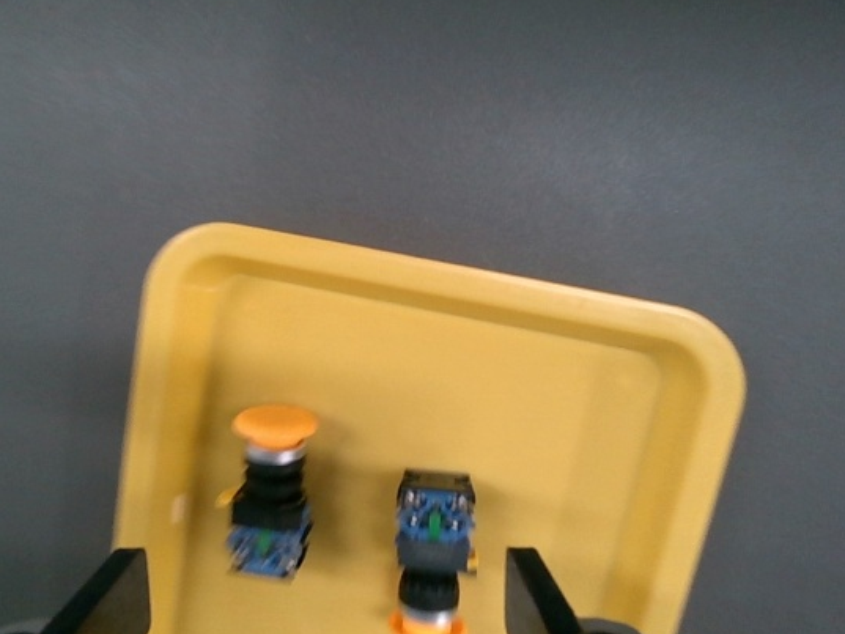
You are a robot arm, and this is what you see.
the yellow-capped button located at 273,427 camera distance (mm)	278
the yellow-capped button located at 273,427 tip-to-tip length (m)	0.04
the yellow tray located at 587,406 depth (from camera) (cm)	29
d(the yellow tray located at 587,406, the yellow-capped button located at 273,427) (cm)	15
